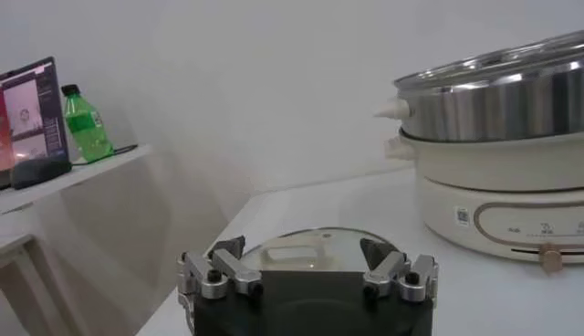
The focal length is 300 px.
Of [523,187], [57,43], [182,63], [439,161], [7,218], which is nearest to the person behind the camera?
[523,187]

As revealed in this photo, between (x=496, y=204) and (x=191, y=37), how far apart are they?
2.420ft

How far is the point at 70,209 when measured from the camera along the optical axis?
1063mm

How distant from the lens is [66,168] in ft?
1.897

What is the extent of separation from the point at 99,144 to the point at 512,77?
0.738m

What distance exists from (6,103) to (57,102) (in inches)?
7.44

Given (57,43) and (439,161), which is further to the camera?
(57,43)

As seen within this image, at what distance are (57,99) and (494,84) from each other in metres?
0.870

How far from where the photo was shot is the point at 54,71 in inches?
27.87

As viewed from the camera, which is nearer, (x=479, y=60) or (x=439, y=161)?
(x=439, y=161)

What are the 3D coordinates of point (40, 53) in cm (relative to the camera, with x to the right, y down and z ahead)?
(-74.8, -34.2, 87.9)

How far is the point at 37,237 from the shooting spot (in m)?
1.159

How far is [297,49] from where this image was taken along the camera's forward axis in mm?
695

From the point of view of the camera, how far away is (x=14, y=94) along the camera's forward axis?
76.0cm

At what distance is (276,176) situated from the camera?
0.810m

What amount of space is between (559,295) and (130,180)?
101.9 cm

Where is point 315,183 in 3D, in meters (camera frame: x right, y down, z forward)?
(0.057, 0.036, 0.786)

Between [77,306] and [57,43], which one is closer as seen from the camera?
[57,43]

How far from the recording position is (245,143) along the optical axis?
804mm

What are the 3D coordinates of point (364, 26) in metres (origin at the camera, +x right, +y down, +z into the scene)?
(0.153, -0.307, 0.646)

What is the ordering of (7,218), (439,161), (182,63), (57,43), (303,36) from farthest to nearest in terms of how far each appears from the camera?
1. (7,218)
2. (57,43)
3. (182,63)
4. (303,36)
5. (439,161)

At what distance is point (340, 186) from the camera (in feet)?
2.371

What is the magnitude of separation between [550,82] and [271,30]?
57.2 centimetres
